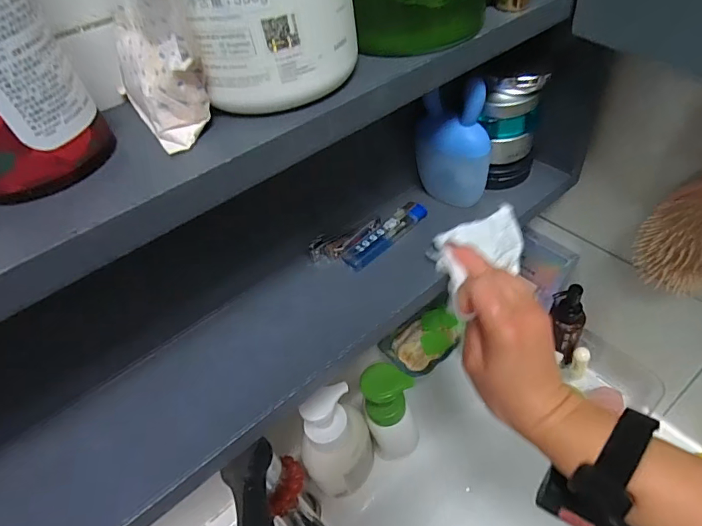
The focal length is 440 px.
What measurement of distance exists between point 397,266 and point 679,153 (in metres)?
0.268

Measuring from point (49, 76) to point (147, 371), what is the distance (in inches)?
7.85

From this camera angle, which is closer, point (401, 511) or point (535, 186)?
point (535, 186)

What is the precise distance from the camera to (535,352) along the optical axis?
0.294 metres

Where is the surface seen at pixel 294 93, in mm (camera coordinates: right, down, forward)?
(-26, -80, 214)

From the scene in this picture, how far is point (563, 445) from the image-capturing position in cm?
28.1

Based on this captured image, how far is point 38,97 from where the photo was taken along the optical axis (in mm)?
183

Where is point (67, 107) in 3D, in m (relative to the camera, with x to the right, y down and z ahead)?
(-0.115, -0.063, 0.194)

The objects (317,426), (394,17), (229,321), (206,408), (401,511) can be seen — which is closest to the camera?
(394,17)

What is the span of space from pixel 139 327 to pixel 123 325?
1.0 centimetres

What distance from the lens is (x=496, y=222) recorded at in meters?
0.363

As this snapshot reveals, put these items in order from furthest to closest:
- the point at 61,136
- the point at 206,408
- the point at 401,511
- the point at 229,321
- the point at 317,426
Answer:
the point at 401,511
the point at 317,426
the point at 229,321
the point at 206,408
the point at 61,136

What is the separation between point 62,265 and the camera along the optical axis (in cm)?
18.3

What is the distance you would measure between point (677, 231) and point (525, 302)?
168mm

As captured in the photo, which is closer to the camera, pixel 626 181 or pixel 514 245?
pixel 514 245

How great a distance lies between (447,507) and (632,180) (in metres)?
0.485

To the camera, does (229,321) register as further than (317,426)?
No

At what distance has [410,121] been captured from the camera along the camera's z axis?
0.388 meters

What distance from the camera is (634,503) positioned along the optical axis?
251 millimetres

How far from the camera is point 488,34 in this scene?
10.18 inches

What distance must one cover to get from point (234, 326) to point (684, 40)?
1.346 ft

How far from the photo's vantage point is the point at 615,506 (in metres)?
0.261

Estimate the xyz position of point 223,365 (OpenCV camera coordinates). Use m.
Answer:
(-0.089, 0.072, 0.321)
